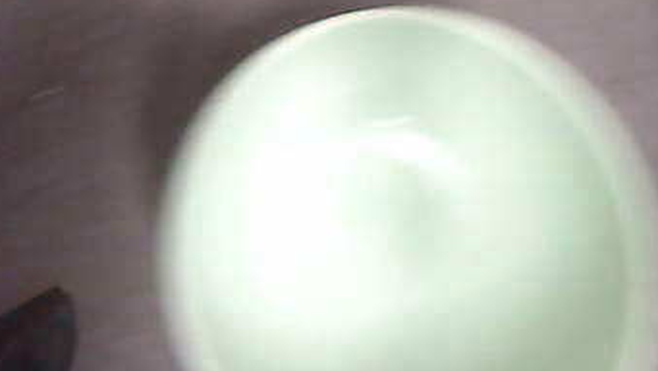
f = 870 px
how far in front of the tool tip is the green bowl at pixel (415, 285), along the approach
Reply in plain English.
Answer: Only counting the approach direction, the green bowl at pixel (415, 285) is forward of the fingertip plane by 13.9 cm.
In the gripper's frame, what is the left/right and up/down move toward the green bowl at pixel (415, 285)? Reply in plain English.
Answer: To line the gripper up with the green bowl at pixel (415, 285) in its own frame, it should move 0.3 cm to the right and 8.5 cm down.
